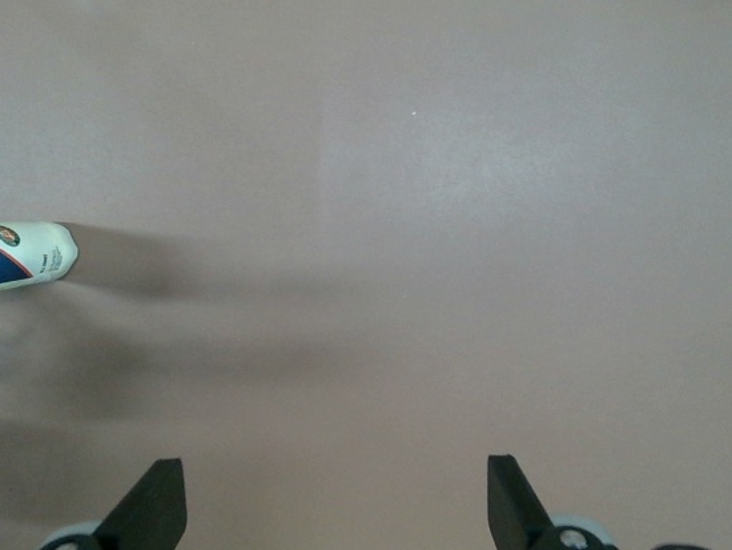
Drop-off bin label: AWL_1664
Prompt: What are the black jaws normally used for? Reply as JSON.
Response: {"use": "gripping objects"}

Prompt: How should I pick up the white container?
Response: Hold it gently around its sides so it doesn't roll away or get crushed.

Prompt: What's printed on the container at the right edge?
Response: The container is at the left edge, not the right, and its label has a dark blue area with a red border.

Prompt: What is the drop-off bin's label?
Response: AWL_1664

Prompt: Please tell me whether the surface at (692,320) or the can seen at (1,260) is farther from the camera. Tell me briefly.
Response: the surface at (692,320)

